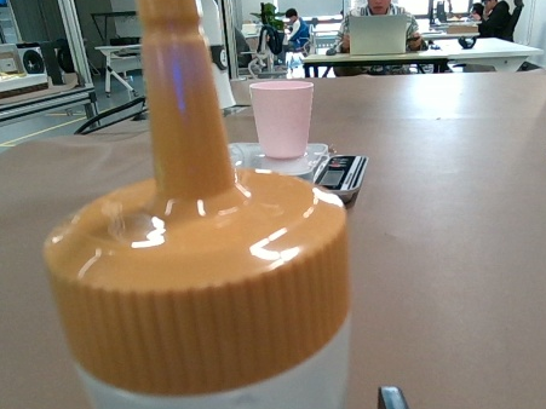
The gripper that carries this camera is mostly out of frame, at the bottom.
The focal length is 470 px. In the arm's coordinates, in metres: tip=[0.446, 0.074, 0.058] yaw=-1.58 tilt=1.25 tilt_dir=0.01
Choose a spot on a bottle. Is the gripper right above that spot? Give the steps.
Bottle: pixel (200, 281)
Spot straight below the gripper: below the picture
Gap right in the picture ≈ -0.001 m
Gap up in the picture ≈ -0.059 m, ignoring height (the point only appears above the landing spot because of the viewpoint)
Picture right, in the arm's axes = (cos(yaw), sin(yaw)) = (cos(-1.58), sin(-1.58)) = (-0.009, -1.000)
Picture up, in the arm's axes = (-sin(yaw), cos(yaw)) = (1.000, -0.009)
Move = gap right × picture right + gap up × picture up = -0.001 × (-0.009, -1.000) + (-0.059) × (1.000, -0.009) = (-0.059, 0.002) m
New position = tip + move = (0.446, 0.074) + (-0.059, 0.002) = (0.387, 0.076) m
Distance to move = √((-0.059)² + 0.002²) = 0.059 m
Lined up (within 0.02 m)? 0.059 ≥ 0.02, so no
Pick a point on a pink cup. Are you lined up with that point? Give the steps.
Pink cup: pixel (280, 101)
Spot straight below the gripper: below the picture
Gap right in the picture ≈ -0.017 m
Gap up in the picture ≈ 0.417 m
Picture right, in the arm's axes = (cos(yaw), sin(yaw)) = (cos(-1.58), sin(-1.58)) = (-0.009, -1.000)
Picture up, in the arm's axes = (-sin(yaw), cos(yaw)) = (1.000, -0.009)
Move = gap right × picture right + gap up × picture up = -0.017 × (-0.009, -1.000) + 0.417 × (1.000, -0.009) = (0.417, 0.013) m
New position = tip + move = (0.446, 0.074) + (0.417, 0.013) = (0.863, 0.087) m
Distance to move = √(0.417² + 0.013²) = 0.417 m
Lined up (within 0.02 m)? 0.417 ≥ 0.02, so no
